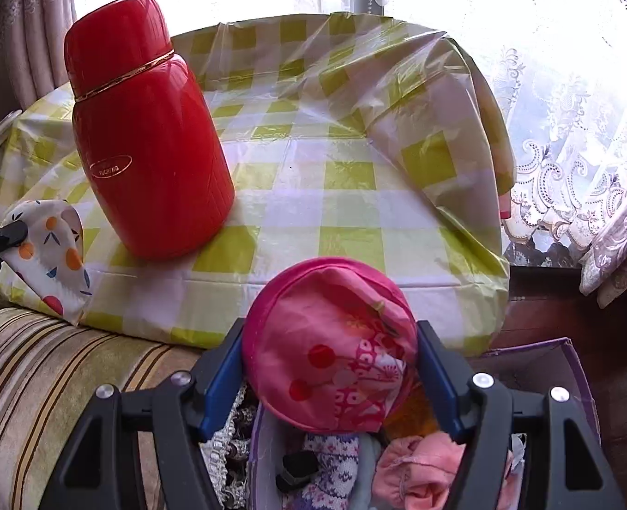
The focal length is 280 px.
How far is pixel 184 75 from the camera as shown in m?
0.174

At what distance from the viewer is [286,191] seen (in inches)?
11.83

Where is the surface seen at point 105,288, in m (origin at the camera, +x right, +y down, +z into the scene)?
(-0.213, 0.036, 0.232)

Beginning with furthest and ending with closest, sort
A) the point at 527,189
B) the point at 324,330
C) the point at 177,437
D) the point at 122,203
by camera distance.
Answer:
the point at 527,189 → the point at 122,203 → the point at 324,330 → the point at 177,437

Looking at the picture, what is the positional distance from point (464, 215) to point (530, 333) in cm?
89.1

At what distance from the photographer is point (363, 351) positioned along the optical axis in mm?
96

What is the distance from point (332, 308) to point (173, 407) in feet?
0.211

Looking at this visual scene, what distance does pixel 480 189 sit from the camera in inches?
9.07

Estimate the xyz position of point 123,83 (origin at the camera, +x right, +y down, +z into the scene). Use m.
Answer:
(-0.133, -0.114, 0.135)

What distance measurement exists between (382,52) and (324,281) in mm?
374

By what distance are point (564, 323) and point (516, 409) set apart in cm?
117.1

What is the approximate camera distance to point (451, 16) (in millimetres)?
419

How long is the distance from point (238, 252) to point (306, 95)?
34.0 cm

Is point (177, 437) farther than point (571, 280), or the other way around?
point (571, 280)

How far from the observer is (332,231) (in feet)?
0.853

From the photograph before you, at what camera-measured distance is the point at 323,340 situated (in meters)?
0.097

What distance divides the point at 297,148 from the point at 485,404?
357mm

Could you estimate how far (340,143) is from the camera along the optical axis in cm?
35.8

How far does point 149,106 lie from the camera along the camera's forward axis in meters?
0.154

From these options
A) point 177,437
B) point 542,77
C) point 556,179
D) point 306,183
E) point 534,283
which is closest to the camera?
point 177,437

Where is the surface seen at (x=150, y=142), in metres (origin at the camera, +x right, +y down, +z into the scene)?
(-0.117, -0.078, 0.167)

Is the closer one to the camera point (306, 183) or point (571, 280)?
point (306, 183)

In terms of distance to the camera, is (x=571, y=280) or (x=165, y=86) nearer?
(x=165, y=86)
